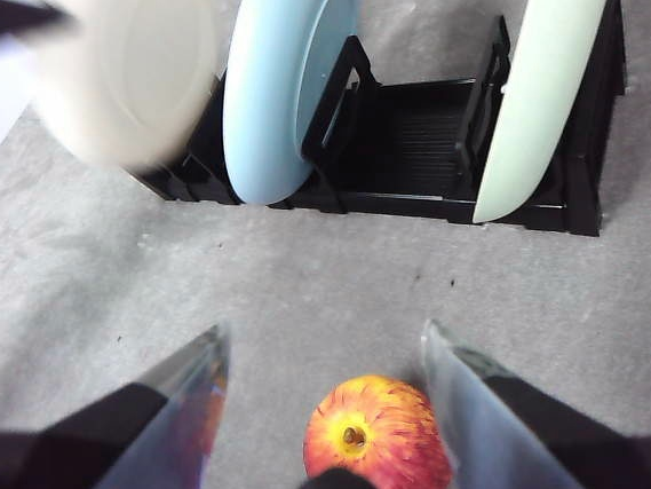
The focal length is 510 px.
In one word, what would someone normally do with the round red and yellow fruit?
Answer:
Eat
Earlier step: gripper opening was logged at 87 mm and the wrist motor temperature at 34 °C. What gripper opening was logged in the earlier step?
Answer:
The gripper opening was logged at 87 mm.
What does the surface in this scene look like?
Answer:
It is a mottled grey surface that looks a bit wrinkled in places.
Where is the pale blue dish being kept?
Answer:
The pale blue dish is standing in a black rack.
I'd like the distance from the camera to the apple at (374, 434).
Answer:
Depth: 24.8 centimetres.
